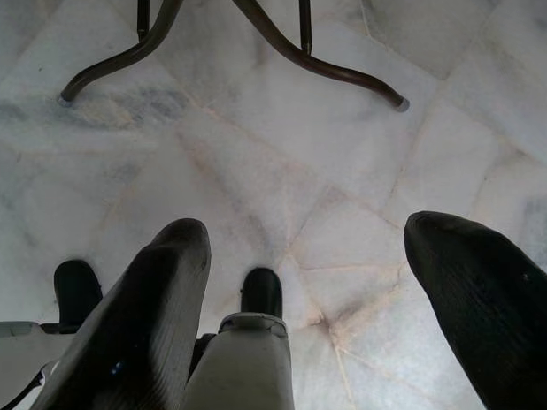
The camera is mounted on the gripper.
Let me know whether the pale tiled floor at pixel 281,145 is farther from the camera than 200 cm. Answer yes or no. no
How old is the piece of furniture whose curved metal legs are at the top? I can't tell how old it is from this photo.
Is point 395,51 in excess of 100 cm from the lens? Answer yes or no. no
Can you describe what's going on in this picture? The view looks down on a pale, marble-like floor with grey and brownish markings. Curved dark metal legs stand on the floor at the top, while two dark, ridged gripper fingers reach in from the bottom. Between and beside the fingers are light-coloured parts with black rounded ends.
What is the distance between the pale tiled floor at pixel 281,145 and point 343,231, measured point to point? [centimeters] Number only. 19.3
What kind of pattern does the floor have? The floor has a marble-like pattern with cloudy grey patches and thin brownish veins or lines running across it.
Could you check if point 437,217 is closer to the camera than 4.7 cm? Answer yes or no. no
